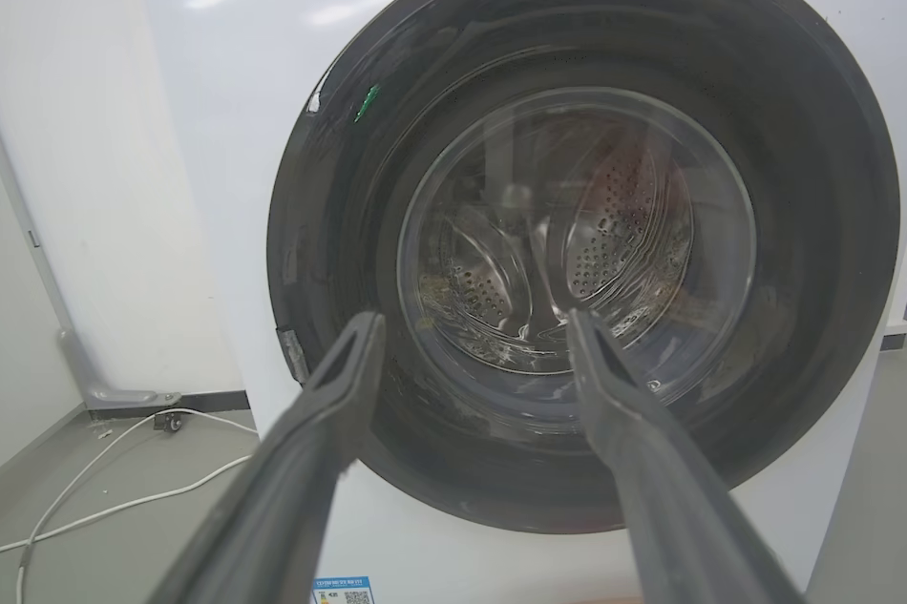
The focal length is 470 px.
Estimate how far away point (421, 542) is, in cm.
50.6
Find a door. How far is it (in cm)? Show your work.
Location: (336, 213)
Opposite edges: (267, 249), (896, 249)
Span in the image = 896 - 267 = 629 px
Real span ≈ 48.0 cm
Depth = focal length · real span / span in the image = 470 · 48.0 / 629 = 35.9 cm
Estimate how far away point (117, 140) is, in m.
0.852
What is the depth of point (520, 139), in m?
0.380
